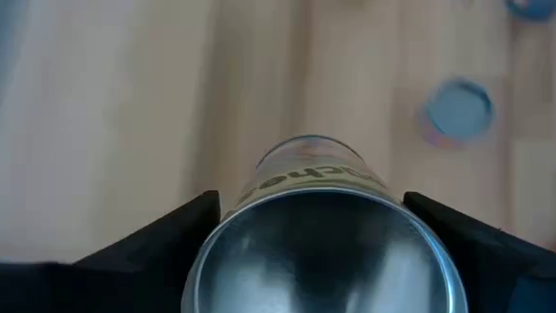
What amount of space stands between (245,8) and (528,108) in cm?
39.3

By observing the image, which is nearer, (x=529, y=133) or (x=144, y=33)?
(x=529, y=133)

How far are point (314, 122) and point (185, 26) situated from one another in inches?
8.59

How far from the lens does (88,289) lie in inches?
1.78

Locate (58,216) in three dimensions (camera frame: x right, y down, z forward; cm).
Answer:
(-25.5, 7.0, 36.7)

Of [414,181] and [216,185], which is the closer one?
[414,181]

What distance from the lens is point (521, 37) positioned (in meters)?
0.376

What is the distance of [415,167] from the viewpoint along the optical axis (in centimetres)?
37.1

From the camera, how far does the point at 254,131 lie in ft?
1.353

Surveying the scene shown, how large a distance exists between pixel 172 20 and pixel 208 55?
0.206 feet

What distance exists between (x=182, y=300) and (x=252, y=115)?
35.0 centimetres

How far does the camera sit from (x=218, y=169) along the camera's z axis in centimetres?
41.2

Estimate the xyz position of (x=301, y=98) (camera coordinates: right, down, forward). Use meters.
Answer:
(0.031, -0.077, 0.410)

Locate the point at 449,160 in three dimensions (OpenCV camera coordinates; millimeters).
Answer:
(207, 5, 366)

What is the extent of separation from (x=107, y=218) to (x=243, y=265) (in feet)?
1.096

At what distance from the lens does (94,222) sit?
14.19 inches

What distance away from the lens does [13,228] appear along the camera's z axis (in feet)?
1.225

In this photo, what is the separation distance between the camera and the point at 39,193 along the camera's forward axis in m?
0.377

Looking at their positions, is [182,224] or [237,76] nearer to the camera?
[182,224]

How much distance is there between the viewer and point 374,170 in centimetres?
37.8

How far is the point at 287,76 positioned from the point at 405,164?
7.54 inches
